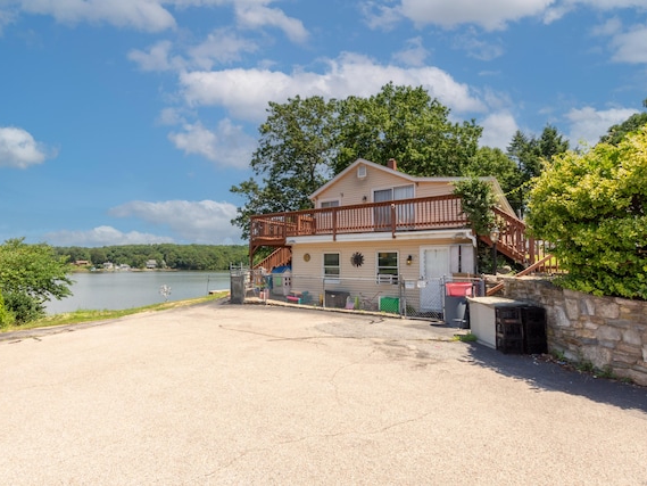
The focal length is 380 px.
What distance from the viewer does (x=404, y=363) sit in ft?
21.6

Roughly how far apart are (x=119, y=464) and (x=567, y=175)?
288 inches

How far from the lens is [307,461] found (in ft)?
11.1

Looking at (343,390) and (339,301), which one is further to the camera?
(339,301)

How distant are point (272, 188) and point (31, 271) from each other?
16732 millimetres

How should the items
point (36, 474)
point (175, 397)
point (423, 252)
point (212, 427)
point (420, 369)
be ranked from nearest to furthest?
point (36, 474), point (212, 427), point (175, 397), point (420, 369), point (423, 252)

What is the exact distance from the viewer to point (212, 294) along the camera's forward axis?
23.8 m

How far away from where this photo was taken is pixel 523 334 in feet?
23.5

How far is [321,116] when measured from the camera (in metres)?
31.0

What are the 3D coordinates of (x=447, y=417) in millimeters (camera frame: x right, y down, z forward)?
(1405, 1974, 4349)

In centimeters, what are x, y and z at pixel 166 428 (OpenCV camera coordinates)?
(-169, 199, 406)

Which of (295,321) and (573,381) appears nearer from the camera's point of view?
(573,381)

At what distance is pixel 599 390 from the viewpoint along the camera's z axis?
5212mm

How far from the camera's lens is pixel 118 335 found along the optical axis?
31.5ft

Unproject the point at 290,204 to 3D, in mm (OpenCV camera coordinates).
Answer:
(-2590, -3031, 29773)

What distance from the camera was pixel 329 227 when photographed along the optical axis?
16.9 meters

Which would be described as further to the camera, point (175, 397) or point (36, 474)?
point (175, 397)

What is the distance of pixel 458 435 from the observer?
12.8 feet

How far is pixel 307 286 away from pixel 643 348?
45.6ft

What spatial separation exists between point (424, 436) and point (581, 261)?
411 cm

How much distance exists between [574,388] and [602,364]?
0.90 metres

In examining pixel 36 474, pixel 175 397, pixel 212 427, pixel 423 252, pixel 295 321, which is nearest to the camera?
pixel 36 474

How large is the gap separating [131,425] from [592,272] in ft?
22.2
